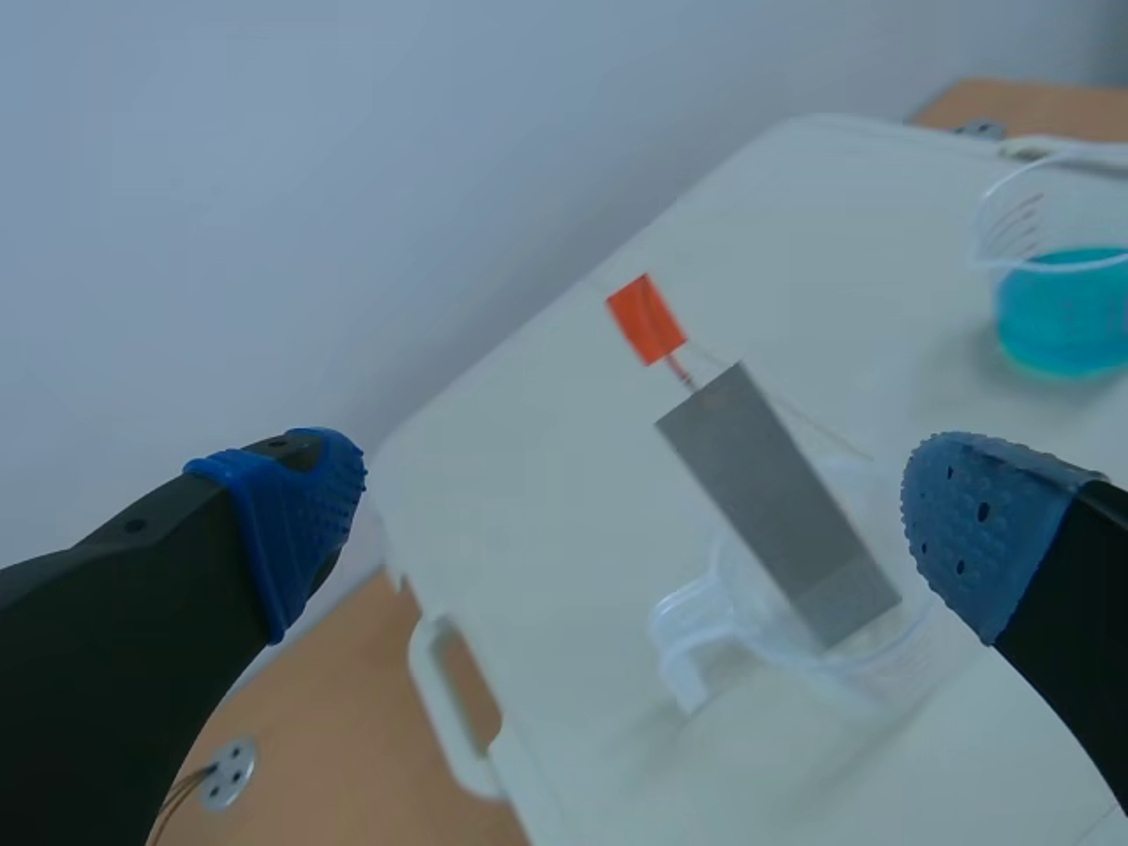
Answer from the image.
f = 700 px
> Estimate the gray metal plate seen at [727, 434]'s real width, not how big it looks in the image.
roughly 4.1 cm
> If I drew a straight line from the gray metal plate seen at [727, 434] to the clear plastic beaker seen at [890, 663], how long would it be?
roughly 13.7 cm
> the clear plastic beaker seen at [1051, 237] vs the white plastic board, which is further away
the white plastic board
